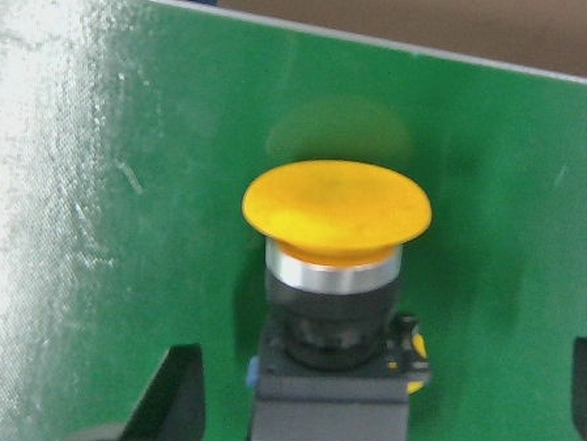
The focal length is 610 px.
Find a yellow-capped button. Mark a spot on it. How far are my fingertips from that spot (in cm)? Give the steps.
Where the fingertips would meet: at (383, 354), depth ≈ 16.0 cm
Yellow-capped button: at (343, 213), depth ≈ 12.7 cm
Forward = object depth - fingertip depth = 12.7 - 16.0 = -3.3 cm
Right of the fingertips ≈ -1.1 cm
Down from the fingertips ≈ -4.1 cm
Total distance = √(forward² + right² + down²) = √((-3.3)² + (-1.1)² + (-4.1)²) = 5.4 cm
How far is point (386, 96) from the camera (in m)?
0.14
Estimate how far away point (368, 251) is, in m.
0.12
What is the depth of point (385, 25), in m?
0.21
